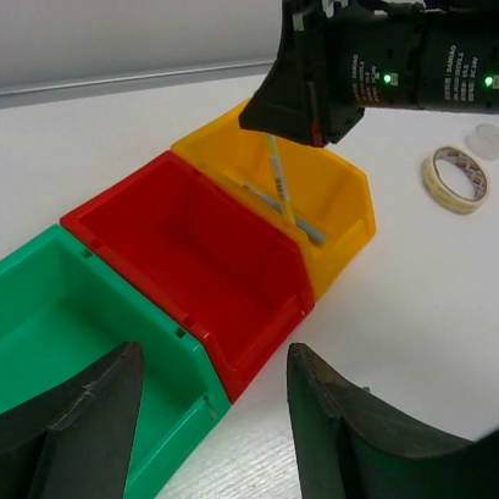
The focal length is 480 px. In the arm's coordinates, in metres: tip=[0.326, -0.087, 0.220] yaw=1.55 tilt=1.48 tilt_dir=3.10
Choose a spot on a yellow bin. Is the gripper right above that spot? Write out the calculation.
Yellow bin: pixel (327, 188)
Spot straight below the gripper: (162, 490)
Gap right in the picture ≈ 0.136 m
Gap up in the picture ≈ 0.276 m
Picture right, in the arm's axes = (cos(yaw), sin(yaw)) = (cos(1.55), sin(1.55)) = (0.021, 1.000)
Picture up, in the arm's axes = (-sin(yaw), cos(yaw)) = (-1.000, 0.021)
Move = gap right * picture right + gap up * picture up = 0.136 * (0.021, 1.000) + 0.276 * (-1.000, 0.021) = (-0.273, 0.142) m
Goal = tip + move = (0.326, -0.087) + (-0.273, 0.142) = (0.053, 0.055) m
Length of the move = sqrt((-0.273)^2 + 0.142^2) = 0.308 m
Lined up (within 0.02 m)? 0.308 >= 0.02, so no
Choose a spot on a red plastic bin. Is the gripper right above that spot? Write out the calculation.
Red plastic bin: pixel (210, 262)
Spot straight below the gripper: (162, 490)
Gap right in the picture ≈ 0.031 m
Gap up in the picture ≈ 0.203 m
Picture right, in the arm's axes = (cos(yaw), sin(yaw)) = (cos(1.55), sin(1.55)) = (0.021, 1.000)
Picture up, in the arm's axes = (-sin(yaw), cos(yaw)) = (-1.000, 0.021)
Move = gap right * picture right + gap up * picture up = 0.031 * (0.021, 1.000) + 0.203 * (-1.000, 0.021) = (-0.202, 0.035) m
Goal = tip + move = (0.326, -0.087) + (-0.202, 0.035) = (0.124, -0.052) m
Length of the move = sqrt((-0.202)^2 + 0.035^2) = 0.205 m
Lined up (within 0.02 m)? 0.205 >= 0.02, so no
